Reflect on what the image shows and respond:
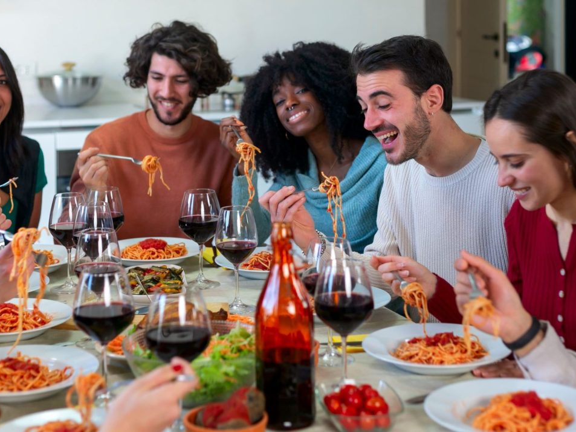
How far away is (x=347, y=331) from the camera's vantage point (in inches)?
57.9

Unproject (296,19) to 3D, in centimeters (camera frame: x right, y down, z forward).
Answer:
(6, -138, 547)

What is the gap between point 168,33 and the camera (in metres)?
3.47

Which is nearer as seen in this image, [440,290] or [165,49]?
[440,290]

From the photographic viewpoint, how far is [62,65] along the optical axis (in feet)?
17.5

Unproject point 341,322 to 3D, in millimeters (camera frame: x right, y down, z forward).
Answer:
(100, 199, 1448)

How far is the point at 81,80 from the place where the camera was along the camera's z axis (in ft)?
16.9

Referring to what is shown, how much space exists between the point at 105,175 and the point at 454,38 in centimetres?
487

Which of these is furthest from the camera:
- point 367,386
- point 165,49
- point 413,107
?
point 165,49

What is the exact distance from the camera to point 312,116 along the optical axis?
311cm

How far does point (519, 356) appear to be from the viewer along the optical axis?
147 centimetres

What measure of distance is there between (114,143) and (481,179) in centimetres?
174

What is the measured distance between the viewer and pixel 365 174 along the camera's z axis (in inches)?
118

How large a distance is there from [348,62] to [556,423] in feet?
7.25

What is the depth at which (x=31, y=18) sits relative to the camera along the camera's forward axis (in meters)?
5.38

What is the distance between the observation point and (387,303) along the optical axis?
6.49 ft

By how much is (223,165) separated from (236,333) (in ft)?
6.68

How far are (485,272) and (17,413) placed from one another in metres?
0.90

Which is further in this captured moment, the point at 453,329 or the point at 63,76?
the point at 63,76

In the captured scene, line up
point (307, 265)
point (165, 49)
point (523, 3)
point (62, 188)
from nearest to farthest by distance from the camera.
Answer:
point (307, 265), point (165, 49), point (62, 188), point (523, 3)

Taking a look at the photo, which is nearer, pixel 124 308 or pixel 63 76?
pixel 124 308

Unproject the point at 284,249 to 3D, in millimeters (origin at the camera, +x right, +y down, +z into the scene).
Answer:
(-5, 58, 1364)

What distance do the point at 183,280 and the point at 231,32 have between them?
3556mm
